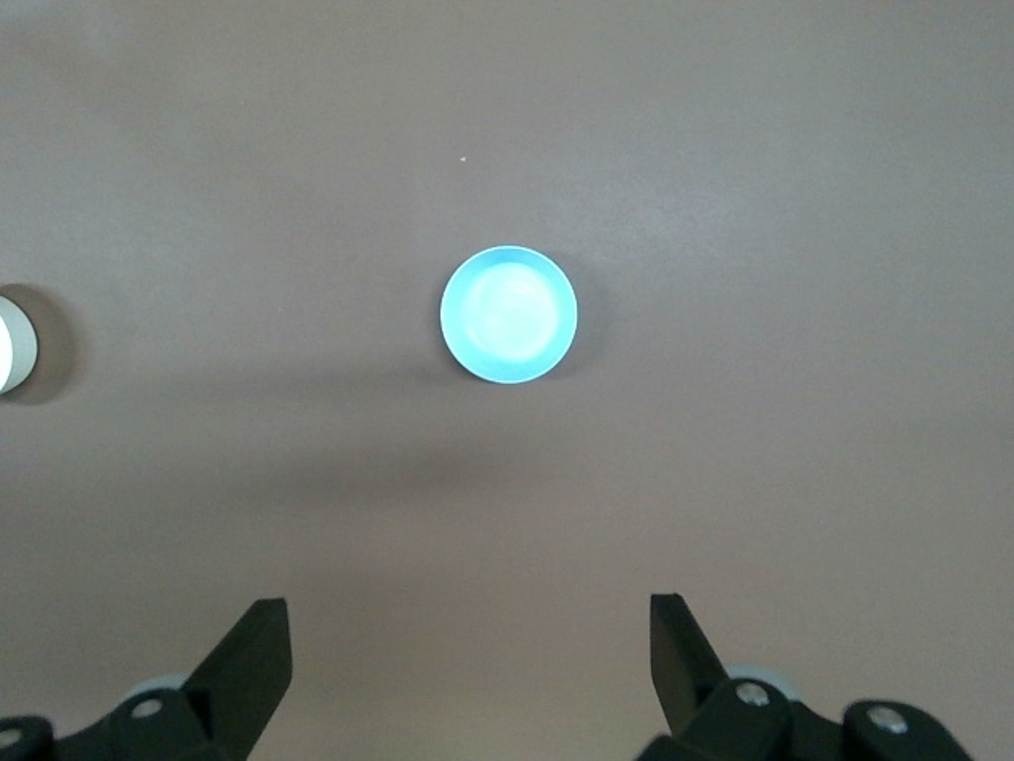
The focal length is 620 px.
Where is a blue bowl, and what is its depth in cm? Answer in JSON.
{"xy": [509, 314], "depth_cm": 57.3}
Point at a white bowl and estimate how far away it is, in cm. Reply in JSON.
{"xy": [15, 341], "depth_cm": 55.9}
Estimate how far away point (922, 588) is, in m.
0.604
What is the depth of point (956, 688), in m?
0.618
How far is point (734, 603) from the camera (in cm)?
61.6
